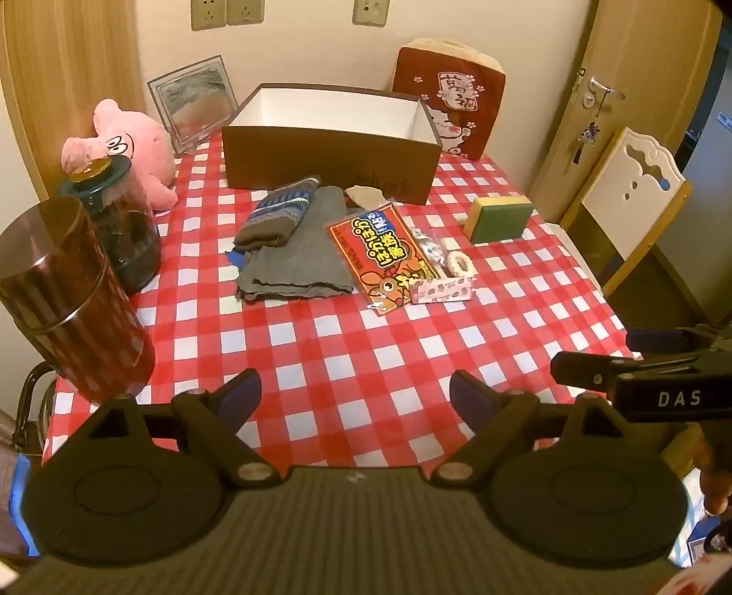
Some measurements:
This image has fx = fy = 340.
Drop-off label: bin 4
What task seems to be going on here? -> Packing or sorting items into a box
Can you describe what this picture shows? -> A black gripper reaches over a table with a red and white checked cover, which holds an open box, folded cloths, a bright snack packet, a sponge-like block and a pink plush toy.
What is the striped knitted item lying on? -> It is lying on the plain grey folded cloth.
Of the two, the checked worktop at x=348, y=366 and the spot at pixel x=422, y=79, which one is farther back? -> Farther: the spot at pixel x=422, y=79
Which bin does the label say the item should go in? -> The item should go in bin 4.
